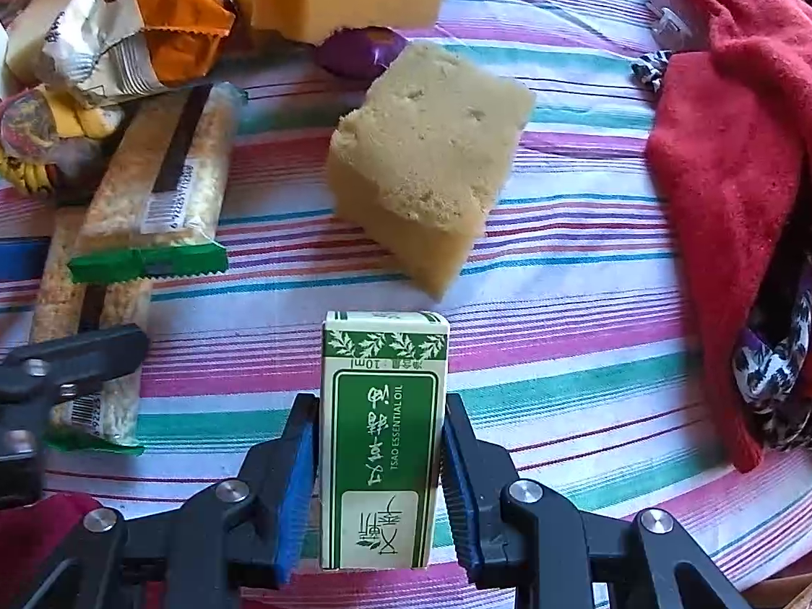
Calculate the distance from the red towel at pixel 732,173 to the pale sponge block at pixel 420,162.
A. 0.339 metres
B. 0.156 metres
B.
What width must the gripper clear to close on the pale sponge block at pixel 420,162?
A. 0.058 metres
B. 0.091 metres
A.
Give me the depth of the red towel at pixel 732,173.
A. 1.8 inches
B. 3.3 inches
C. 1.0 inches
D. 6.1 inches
D.
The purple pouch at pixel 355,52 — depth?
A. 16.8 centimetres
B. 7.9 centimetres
A.
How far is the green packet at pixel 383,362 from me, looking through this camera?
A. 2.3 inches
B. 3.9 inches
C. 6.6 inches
B.
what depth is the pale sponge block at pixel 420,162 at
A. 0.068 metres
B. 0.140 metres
B.
